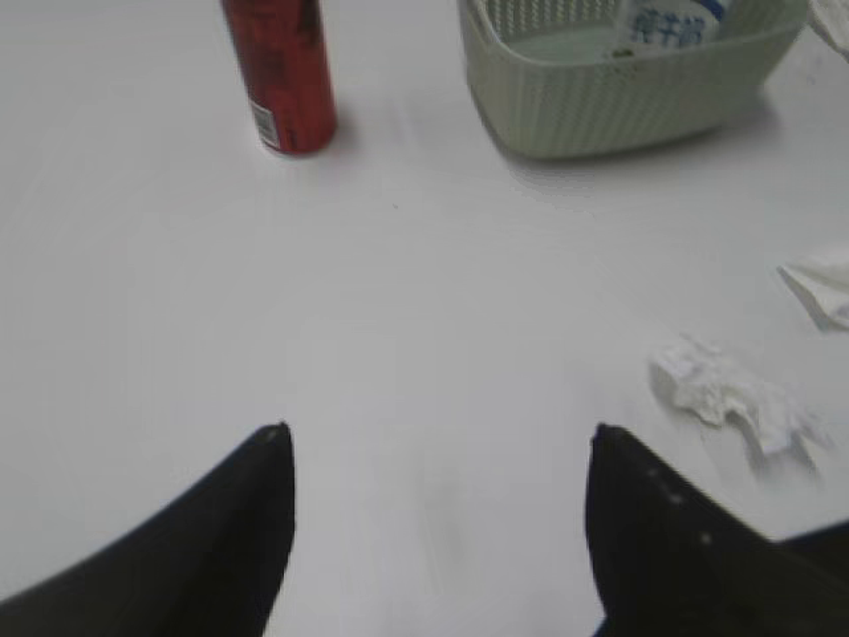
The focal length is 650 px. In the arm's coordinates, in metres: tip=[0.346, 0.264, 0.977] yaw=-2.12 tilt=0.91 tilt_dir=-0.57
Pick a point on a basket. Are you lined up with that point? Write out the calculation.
Basket: at (624, 100)
Where the gripper would land if it went straight down: (416, 614)
Error right in the picture ~ 0.116 m
Error up in the picture ~ 0.272 m
Picture right, in the arm's axes = (cos(yaw), sin(yaw)) = (cos(-2.12), sin(-2.12)) = (-0.522, -0.853)
Picture up, in the arm's axes = (-sin(yaw), cos(yaw)) = (0.853, -0.522)
Move = error right * picture right + error up * picture up = 0.116 * (-0.522, -0.853) + 0.272 * (0.853, -0.522) = (0.171, -0.241) m
New position = tip + move = (0.346, 0.264) + (0.171, -0.241) = (0.517, 0.023) m
Distance to move = sqrt(0.171**2 + (-0.241)**2) = 0.296 m
Lined up (within 0.02 m)? 0.296 >= 0.02, so no
